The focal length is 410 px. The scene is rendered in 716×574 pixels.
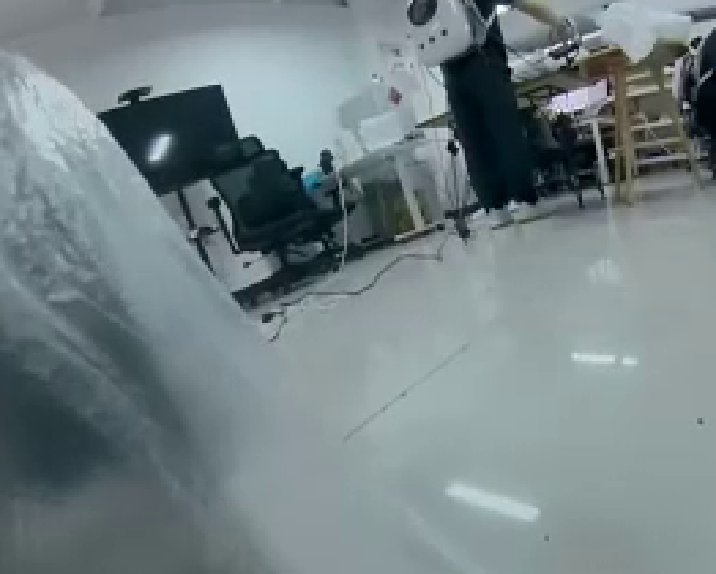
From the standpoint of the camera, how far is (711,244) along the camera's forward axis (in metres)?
0.69

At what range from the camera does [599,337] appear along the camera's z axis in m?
0.45

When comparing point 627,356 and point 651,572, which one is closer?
point 651,572

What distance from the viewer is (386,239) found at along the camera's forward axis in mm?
4290

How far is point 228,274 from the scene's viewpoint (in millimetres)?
3669

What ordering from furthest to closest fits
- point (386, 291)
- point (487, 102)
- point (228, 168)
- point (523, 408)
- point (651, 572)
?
point (228, 168)
point (487, 102)
point (386, 291)
point (523, 408)
point (651, 572)

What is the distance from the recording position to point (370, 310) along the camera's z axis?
3.894ft

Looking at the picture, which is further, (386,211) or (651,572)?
(386,211)

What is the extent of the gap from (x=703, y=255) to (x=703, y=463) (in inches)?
25.26

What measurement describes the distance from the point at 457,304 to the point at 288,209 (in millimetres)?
2711

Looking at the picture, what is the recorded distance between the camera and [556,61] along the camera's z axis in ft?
6.29

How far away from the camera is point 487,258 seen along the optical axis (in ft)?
4.44

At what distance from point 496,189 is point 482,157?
199mm

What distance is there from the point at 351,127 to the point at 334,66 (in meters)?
0.73

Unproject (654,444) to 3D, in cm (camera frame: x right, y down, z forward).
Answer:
(21.2, 10.6, 23.2)

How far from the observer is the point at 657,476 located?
0.657 feet

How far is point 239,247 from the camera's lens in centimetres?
303.8

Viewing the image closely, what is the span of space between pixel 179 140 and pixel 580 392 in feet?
11.95

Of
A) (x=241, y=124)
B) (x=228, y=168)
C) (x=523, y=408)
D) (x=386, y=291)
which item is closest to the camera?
(x=523, y=408)

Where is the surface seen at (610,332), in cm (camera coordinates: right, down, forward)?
(30.8, 4.2, 45.0)

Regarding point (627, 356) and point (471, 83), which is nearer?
point (627, 356)

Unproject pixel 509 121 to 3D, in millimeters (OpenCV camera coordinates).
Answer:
(740, -917, 2162)

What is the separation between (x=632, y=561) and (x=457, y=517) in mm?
131
